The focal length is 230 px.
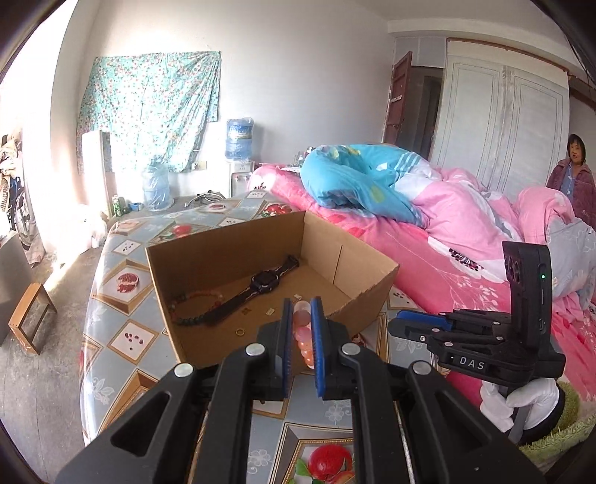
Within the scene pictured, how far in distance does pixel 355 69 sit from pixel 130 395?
10.284 feet

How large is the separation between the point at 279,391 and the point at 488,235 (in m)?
0.649

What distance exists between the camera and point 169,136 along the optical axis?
1.571 m

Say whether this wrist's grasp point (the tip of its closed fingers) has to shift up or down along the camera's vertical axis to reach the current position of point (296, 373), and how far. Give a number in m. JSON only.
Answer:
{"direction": "down", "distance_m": 0.120}

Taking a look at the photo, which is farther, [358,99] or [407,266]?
[358,99]

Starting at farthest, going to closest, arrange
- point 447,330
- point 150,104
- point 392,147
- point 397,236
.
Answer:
point 150,104 → point 392,147 → point 397,236 → point 447,330

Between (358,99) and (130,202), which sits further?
(358,99)

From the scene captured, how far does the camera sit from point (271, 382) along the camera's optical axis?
6.7 centimetres

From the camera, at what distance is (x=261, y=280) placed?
389 millimetres

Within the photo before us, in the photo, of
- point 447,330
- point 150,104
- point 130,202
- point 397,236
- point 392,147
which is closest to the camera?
point 447,330

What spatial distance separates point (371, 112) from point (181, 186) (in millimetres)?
2462

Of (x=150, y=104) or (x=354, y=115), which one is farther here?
(x=354, y=115)

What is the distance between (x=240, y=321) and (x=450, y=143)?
2.887 m

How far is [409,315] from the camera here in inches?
7.95

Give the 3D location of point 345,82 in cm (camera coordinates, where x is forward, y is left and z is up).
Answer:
(209.7, -54.1, 195.7)

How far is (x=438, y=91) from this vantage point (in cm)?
238.8

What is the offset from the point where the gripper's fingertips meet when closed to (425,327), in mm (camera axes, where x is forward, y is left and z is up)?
(40, -111, -32)

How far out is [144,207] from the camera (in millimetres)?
1681

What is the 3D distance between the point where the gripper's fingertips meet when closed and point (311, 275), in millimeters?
312

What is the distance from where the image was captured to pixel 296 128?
2162 millimetres

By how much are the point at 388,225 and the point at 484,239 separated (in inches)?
11.39

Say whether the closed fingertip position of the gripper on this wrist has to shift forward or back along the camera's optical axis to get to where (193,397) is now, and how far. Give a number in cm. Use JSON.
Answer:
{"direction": "back", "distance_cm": 7.3}

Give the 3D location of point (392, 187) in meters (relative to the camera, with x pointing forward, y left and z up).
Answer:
(0.717, -0.321, 0.218)

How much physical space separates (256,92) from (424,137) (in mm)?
2113

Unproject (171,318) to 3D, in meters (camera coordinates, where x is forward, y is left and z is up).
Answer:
(0.300, 0.194, -0.103)

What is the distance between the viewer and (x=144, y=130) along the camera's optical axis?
1414 millimetres

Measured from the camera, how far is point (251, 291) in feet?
1.224
